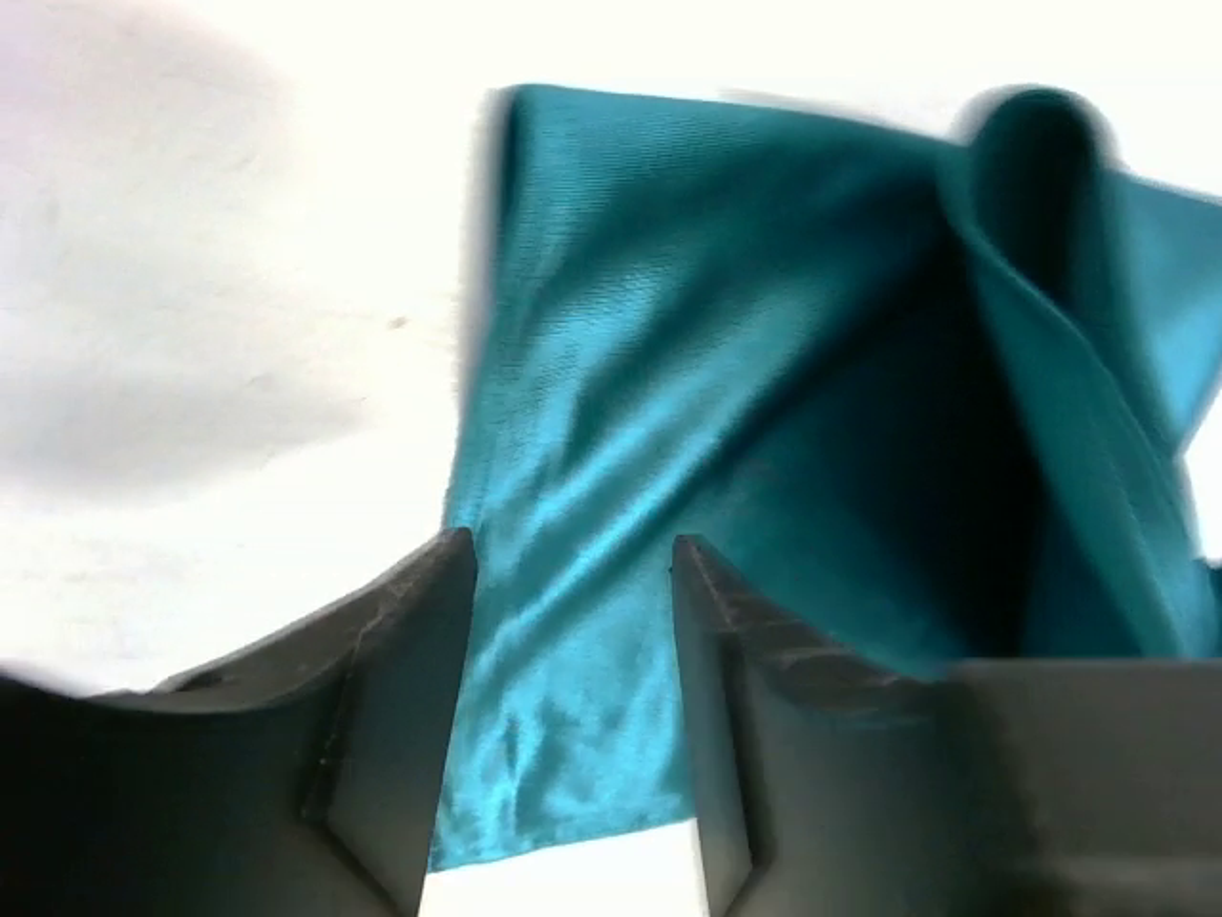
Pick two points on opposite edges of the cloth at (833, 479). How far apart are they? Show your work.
Real size ≈ 16.5 cm
Opposite edges: (454, 477), (1181, 482)
Apparent size = √((1181 - 454)² + (482 - 477)²) = 727 px
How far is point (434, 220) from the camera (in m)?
0.160
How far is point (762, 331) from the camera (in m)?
0.192
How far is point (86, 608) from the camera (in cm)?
16.7
